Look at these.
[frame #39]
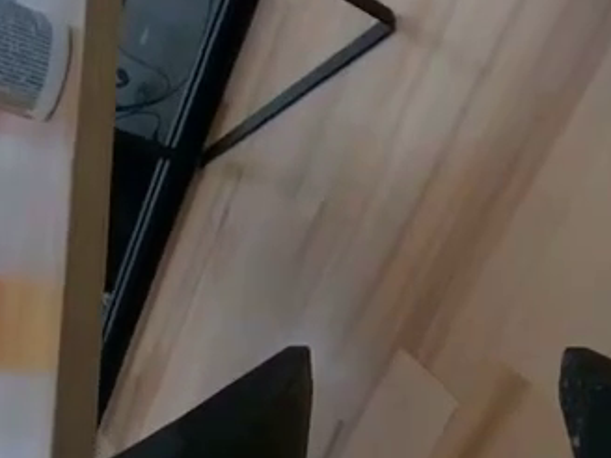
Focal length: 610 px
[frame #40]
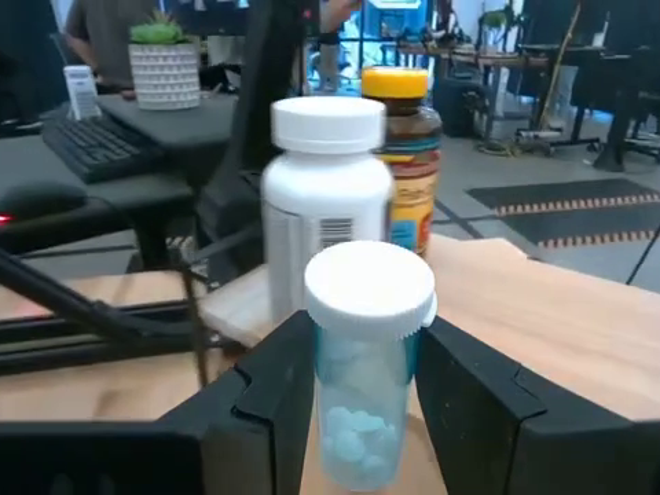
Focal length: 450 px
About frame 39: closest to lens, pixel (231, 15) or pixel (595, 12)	Pixel (595, 12)
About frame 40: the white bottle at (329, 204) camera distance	19.7cm
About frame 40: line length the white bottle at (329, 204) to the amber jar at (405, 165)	12.0cm
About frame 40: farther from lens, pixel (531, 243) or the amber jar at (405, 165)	Pixel (531, 243)
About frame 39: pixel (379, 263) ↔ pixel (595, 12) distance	14.0cm
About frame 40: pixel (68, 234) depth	63.9cm
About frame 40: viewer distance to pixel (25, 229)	60.4cm
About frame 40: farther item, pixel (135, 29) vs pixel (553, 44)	Pixel (553, 44)
